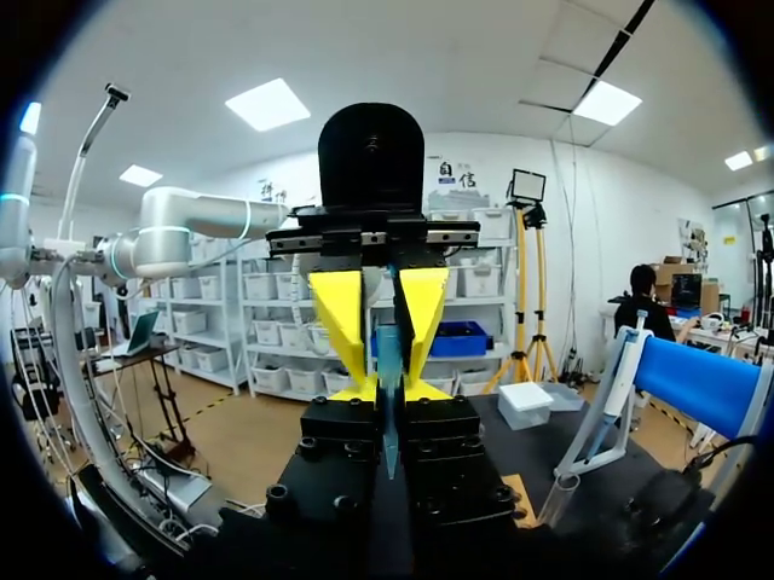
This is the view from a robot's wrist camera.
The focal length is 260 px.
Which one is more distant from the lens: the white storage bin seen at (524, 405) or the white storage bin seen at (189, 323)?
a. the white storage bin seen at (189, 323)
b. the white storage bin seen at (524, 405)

a. the white storage bin seen at (189, 323)

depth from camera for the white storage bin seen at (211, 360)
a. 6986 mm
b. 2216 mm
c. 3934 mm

b. 2216 mm

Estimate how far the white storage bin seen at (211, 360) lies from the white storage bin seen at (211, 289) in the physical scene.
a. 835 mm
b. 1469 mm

a. 835 mm

